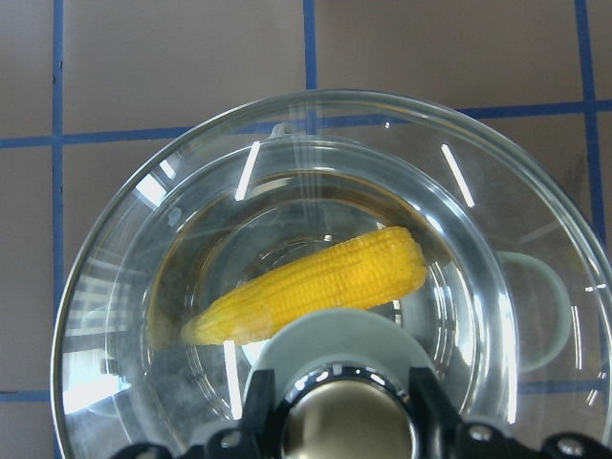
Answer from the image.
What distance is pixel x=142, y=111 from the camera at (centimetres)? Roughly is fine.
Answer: Maybe 42 centimetres.
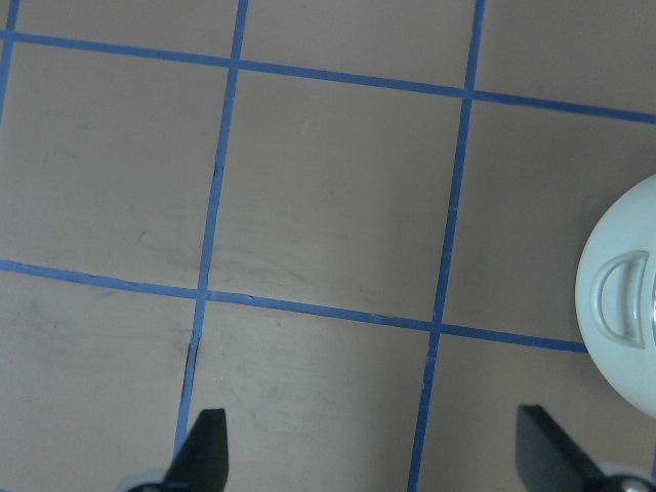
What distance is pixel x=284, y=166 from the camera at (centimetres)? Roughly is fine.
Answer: Maybe 48 centimetres.
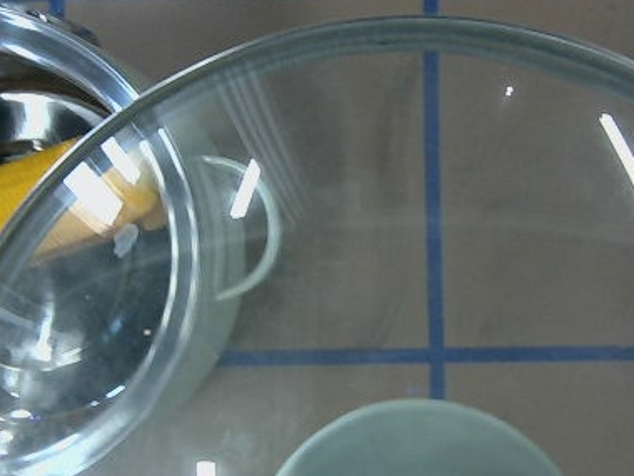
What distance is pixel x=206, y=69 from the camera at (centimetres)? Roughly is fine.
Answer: Maybe 21 centimetres.
